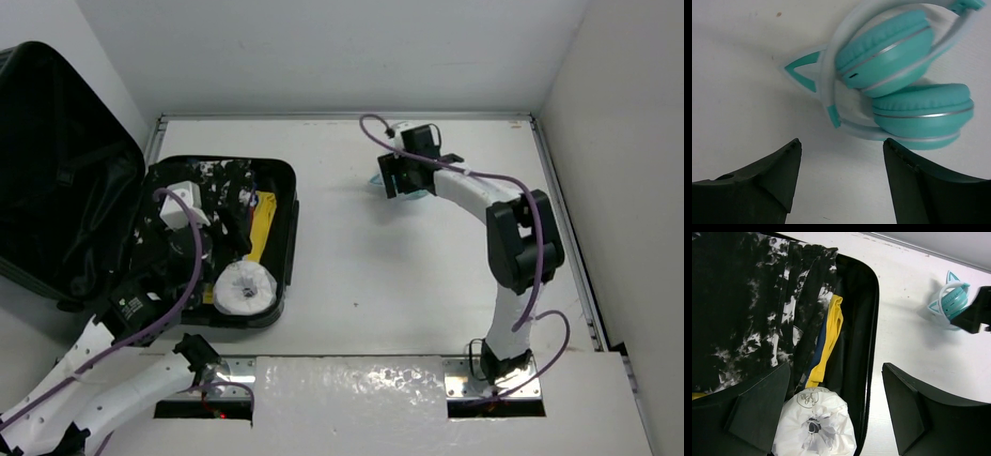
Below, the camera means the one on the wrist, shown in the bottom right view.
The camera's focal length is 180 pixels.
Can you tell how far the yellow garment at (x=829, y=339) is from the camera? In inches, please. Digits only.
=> 15.3
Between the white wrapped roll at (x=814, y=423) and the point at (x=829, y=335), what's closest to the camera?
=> white wrapped roll at (x=814, y=423)
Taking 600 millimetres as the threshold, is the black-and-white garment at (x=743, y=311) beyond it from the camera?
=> No
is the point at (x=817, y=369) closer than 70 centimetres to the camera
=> Yes
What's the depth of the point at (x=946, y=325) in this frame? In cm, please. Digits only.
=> 53.5
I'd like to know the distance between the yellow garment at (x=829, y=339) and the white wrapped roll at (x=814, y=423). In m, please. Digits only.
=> 0.168
